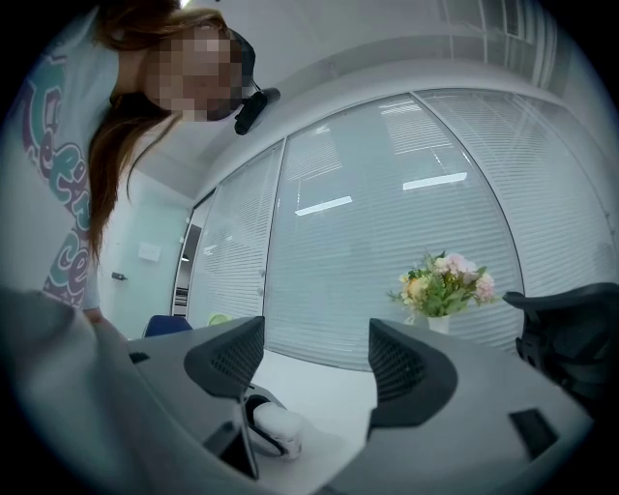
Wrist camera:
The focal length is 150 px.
<question>Along the camera's viewing axis, how much farther is pixel x=351, y=259 than pixel x=380, y=279?</question>
<answer>about 7.2 cm</answer>
<question>What is the direct line distance between pixel x=351, y=259 and pixel x=181, y=303?</question>
<answer>about 247.9 cm</answer>
<question>How far is pixel x=338, y=230 away from pixel x=230, y=180?</question>
<answer>about 148.5 cm</answer>
<question>camera to pixel x=181, y=303 distance pls</question>
<answer>about 164.8 cm</answer>
<question>Give me the range from the camera to pixel x=338, y=230.</question>
<answer>about 60.2 cm</answer>
